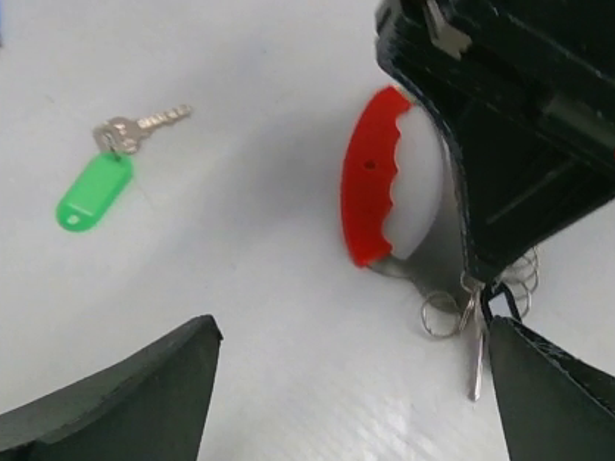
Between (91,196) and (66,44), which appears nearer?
(91,196)

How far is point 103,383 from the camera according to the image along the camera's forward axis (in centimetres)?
10.1

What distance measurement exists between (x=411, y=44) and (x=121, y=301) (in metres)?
0.18

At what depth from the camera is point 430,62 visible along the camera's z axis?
175mm

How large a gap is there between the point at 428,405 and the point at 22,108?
0.27 meters

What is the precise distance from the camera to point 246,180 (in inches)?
12.23

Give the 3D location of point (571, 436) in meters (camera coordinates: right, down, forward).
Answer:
(0.043, 0.034, 0.089)

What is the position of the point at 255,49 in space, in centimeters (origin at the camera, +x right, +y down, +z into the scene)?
(-3.1, -10.8, 35.7)

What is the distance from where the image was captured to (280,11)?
37.4 cm

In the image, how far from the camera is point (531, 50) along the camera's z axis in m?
0.16

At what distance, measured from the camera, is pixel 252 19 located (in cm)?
37.0

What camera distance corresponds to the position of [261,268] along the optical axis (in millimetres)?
285

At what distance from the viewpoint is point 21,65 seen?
34.9cm

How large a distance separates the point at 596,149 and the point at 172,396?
14.6cm

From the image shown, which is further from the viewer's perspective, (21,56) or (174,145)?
(21,56)

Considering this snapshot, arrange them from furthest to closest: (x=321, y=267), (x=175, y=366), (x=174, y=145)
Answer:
(x=174, y=145)
(x=321, y=267)
(x=175, y=366)

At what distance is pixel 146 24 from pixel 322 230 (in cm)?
17.8

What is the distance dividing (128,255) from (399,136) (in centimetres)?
15.7

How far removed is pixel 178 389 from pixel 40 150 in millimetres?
241

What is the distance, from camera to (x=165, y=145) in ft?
1.05

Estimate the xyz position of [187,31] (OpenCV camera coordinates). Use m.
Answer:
(-0.072, -0.120, 0.364)

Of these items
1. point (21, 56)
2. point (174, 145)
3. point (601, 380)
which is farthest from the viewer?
point (21, 56)
